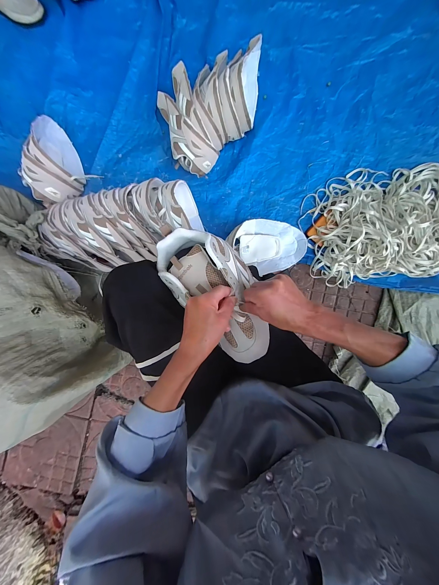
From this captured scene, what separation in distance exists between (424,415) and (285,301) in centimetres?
21.9

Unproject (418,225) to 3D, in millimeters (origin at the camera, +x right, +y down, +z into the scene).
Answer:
(530, -179, 571)

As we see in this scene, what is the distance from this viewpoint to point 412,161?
0.645 metres

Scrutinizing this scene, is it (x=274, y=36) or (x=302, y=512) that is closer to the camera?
(x=302, y=512)

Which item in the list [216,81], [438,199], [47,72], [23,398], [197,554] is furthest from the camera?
[47,72]

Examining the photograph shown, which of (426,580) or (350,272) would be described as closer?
(426,580)

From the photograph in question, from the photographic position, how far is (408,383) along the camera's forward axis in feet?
0.892

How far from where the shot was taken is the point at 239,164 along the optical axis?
67.7 cm

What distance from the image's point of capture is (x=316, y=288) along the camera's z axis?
70.3 cm

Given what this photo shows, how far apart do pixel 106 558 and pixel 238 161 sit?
837mm

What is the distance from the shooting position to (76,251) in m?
0.625

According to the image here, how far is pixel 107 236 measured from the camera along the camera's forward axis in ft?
1.967

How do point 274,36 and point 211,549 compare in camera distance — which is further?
point 274,36

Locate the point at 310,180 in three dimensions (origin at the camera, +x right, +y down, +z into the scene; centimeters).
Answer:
(28.2, -34.9, 66.7)

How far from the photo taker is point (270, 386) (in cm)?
34.9

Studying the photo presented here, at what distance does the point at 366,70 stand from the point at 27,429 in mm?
1301

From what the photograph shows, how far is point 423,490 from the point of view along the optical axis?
188 mm

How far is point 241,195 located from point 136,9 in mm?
669

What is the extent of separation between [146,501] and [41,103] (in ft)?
3.616

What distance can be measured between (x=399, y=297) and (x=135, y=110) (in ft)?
3.337

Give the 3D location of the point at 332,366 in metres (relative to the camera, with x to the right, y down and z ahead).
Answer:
(0.366, 0.238, 0.692)

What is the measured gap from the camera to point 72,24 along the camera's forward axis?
2.282ft

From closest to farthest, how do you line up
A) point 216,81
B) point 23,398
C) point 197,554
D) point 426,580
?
point 426,580 < point 197,554 < point 23,398 < point 216,81
